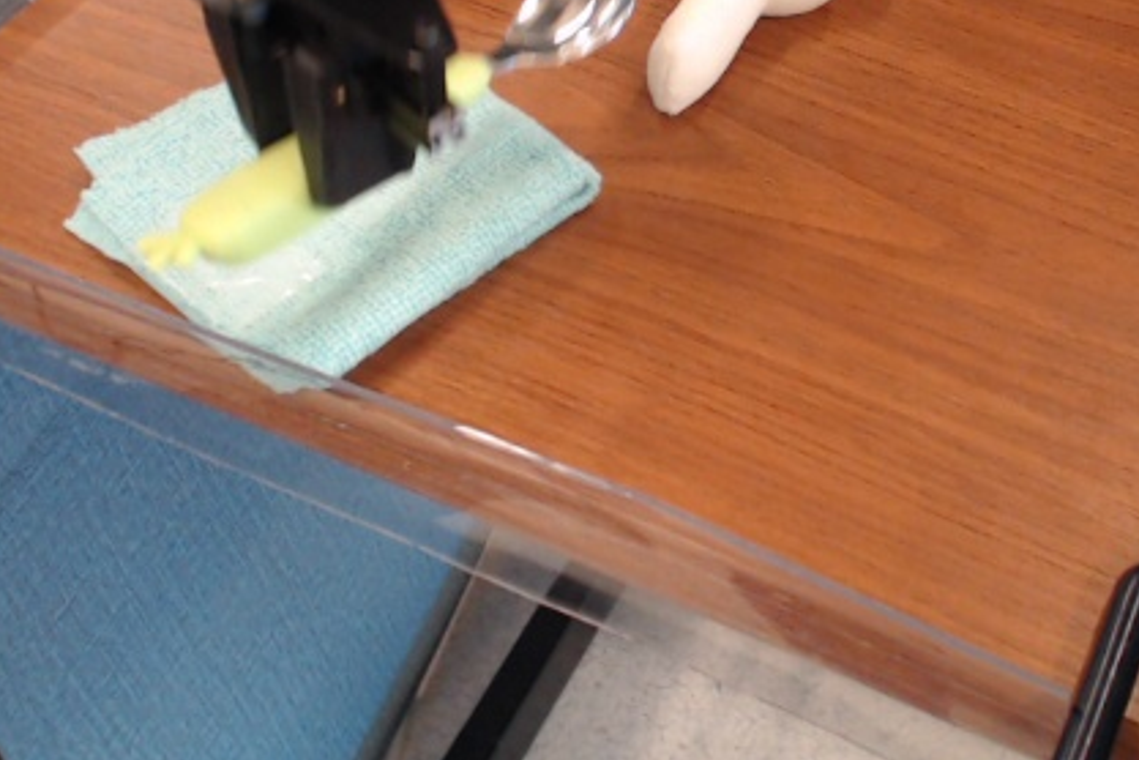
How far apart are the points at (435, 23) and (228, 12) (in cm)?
6.2
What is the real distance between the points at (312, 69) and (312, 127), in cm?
1.9
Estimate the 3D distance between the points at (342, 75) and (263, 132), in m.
0.057
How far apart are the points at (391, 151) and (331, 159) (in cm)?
2.4
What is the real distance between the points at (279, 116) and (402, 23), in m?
0.076
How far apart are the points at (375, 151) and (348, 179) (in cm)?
1.3
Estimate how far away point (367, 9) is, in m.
0.358
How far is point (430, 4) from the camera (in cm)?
36.1
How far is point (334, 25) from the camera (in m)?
0.370
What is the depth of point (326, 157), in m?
0.383
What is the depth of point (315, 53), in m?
0.369
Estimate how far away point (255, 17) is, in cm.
38.9
